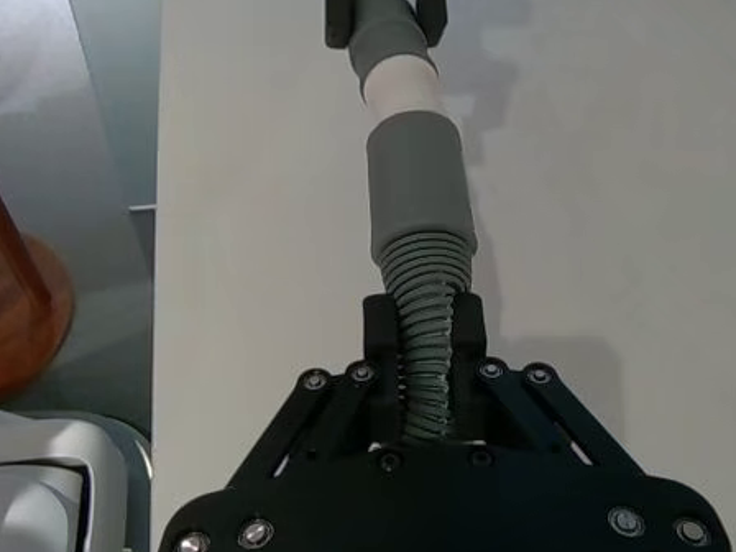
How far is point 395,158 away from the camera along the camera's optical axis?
18.2 cm

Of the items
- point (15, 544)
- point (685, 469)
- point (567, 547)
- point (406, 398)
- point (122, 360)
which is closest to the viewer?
point (567, 547)

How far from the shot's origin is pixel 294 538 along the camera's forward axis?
109 mm

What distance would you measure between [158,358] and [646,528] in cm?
20.4

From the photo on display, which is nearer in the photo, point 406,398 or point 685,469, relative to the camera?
point 406,398

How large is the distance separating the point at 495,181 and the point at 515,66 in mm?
103

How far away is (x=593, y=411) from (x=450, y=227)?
125 millimetres

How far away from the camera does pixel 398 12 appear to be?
217 millimetres

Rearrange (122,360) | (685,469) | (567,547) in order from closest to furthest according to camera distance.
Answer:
(567,547) → (685,469) → (122,360)

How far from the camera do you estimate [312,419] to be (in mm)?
147

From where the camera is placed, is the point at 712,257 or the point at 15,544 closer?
the point at 712,257

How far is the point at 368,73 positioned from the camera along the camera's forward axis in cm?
20.6

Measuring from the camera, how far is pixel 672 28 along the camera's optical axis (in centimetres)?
41.4

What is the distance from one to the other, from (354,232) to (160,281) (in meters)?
0.089

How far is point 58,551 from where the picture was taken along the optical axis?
1.783 feet

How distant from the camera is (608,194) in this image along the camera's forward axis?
0.329m

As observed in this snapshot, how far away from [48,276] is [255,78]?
81.8 centimetres

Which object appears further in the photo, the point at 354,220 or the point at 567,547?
the point at 354,220

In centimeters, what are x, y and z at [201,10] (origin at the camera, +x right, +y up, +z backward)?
(-10.5, 16.7, -39.9)

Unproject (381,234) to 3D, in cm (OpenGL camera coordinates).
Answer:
(0.4, 1.2, -17.7)

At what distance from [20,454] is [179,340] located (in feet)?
1.278

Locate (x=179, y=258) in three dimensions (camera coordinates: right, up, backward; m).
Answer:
(-0.084, 0.008, -0.294)

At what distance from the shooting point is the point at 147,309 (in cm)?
105.3
